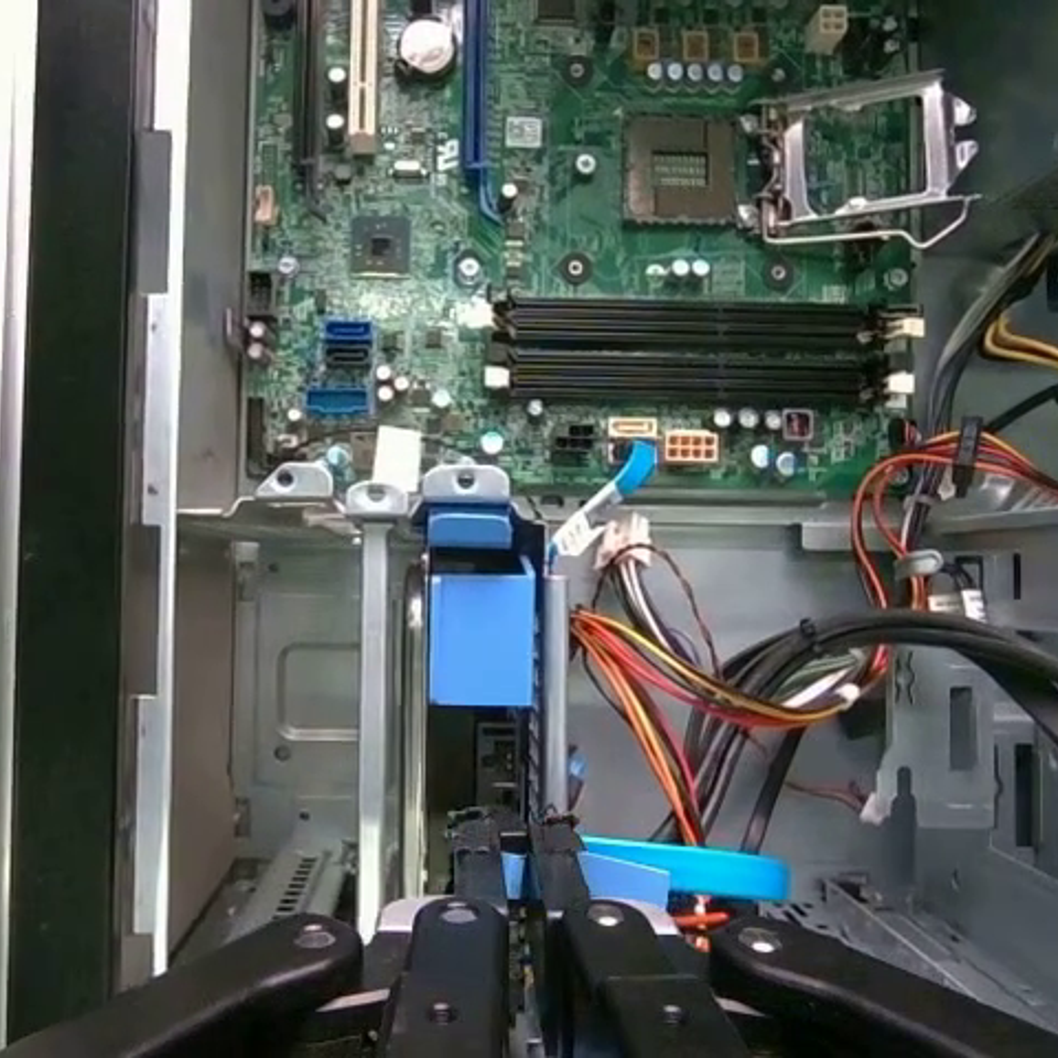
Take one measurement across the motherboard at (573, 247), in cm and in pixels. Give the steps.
Actual size ≈ 24.2 cm
Endpoints: (252, 247), (911, 247)
Size in pixels = 911 − 252 = 659 px
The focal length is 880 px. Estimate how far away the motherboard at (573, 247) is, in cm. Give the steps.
Distance = focal length × actual size ÷ size in pixels = 880 × 24.2 ÷ 659 = 32.3 cm
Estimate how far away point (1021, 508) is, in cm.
27.8
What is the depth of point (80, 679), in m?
0.158
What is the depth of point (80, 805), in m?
0.157
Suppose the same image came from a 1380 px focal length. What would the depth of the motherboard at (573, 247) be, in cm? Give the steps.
Distance = focal length × actual size ÷ size in pixels = 1380 × 24.2 ÷ 659 = 50.7 cm
